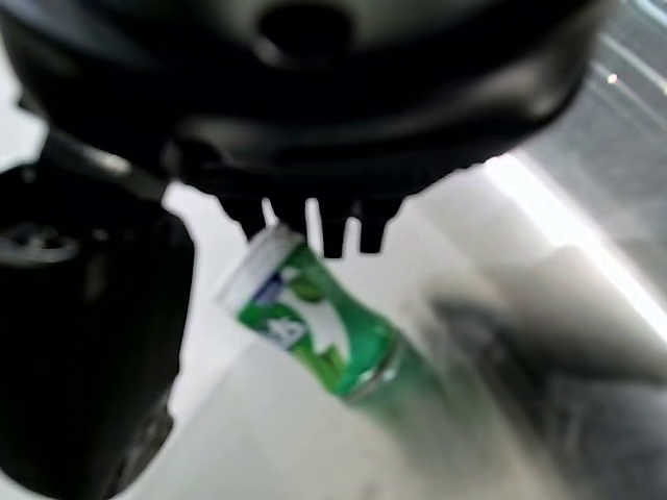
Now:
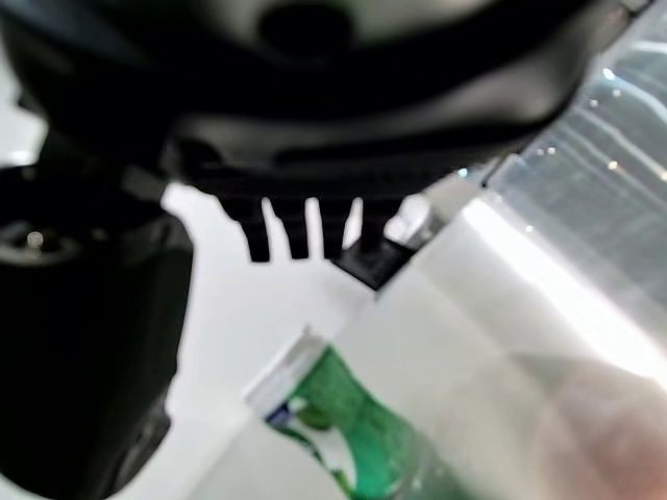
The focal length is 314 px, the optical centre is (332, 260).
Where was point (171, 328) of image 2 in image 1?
on the gripper
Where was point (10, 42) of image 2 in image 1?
on the gripper
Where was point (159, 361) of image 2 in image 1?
on the gripper
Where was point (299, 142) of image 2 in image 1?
on the gripper
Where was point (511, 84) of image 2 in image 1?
on the gripper
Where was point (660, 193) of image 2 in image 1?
out of view
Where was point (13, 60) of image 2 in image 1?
on the gripper
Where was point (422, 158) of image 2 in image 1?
on the gripper
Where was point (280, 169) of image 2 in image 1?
on the gripper
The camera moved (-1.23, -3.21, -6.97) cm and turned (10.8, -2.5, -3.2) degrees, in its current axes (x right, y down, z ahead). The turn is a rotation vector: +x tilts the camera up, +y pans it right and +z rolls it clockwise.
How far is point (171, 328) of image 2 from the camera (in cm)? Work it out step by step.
Match in image 1: it moves with the camera, so can't triangulate
Estimated depth ≈ 6.9 cm
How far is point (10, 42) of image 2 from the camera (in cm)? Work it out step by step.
Match in image 1: it moves with the camera, so can't triangulate
Estimated depth ≈ 4.3 cm
